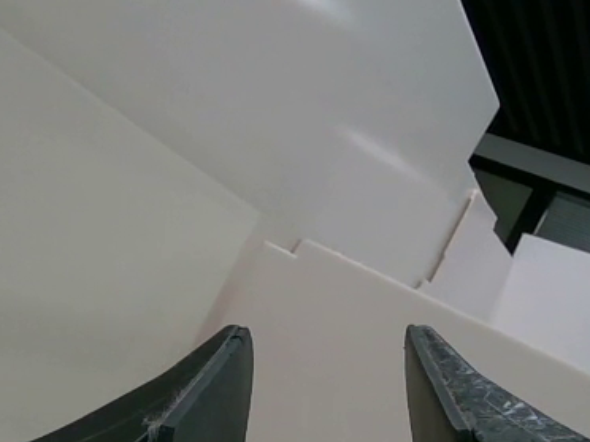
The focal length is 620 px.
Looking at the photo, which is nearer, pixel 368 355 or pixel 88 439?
pixel 88 439

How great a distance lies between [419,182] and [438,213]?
0.177 m

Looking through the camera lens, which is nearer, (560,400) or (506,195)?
(560,400)

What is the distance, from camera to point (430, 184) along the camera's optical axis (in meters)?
1.537

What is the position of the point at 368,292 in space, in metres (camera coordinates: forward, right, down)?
(0.959, 0.116, 0.112)

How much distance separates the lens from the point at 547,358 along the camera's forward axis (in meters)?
0.797

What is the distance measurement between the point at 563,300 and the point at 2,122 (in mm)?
1867

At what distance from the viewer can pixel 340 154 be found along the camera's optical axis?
119.8 centimetres

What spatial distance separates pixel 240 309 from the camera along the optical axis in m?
1.056

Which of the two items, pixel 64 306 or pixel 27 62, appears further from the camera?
pixel 64 306

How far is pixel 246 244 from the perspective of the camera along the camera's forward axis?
108.5 cm

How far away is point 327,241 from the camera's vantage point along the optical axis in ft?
4.167

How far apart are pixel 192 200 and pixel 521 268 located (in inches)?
62.27

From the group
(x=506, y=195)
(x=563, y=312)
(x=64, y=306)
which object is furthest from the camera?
(x=506, y=195)

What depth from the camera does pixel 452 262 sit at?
1799 millimetres

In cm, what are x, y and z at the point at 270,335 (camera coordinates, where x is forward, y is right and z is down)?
(101.2, -3.9, 18.7)

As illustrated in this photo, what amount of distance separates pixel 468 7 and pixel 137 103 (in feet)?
8.255

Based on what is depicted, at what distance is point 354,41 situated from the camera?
111.1 cm

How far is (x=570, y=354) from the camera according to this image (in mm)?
1956

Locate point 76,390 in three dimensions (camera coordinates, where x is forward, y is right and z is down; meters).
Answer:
(0.897, -0.310, 0.243)

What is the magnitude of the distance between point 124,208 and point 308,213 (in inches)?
16.32

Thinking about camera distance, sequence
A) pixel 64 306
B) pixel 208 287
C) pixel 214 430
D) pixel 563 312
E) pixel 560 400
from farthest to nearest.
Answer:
pixel 563 312 → pixel 208 287 → pixel 64 306 → pixel 560 400 → pixel 214 430

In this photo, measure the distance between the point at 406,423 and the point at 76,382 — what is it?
1.549 ft
